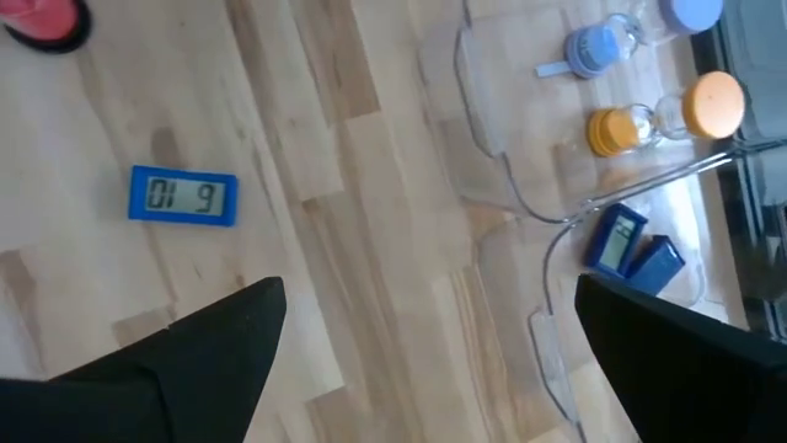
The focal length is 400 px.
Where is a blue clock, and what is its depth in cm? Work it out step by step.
Position in the image: (178, 196)
Edges: (181, 221), (186, 171)
Span in pixels = √((186 - 181)² + (221 - 171)²) = 50 px
Actual span ≈ 3.3 cm
Distance from the camera = focal length × actual span / span in pixels = 400 × 3.3 / 50 = 26.4 cm
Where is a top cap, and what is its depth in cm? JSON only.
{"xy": [690, 19], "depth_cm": 25.1}
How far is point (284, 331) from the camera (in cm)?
29.1
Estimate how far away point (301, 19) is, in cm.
28.7
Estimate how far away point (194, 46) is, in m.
0.269
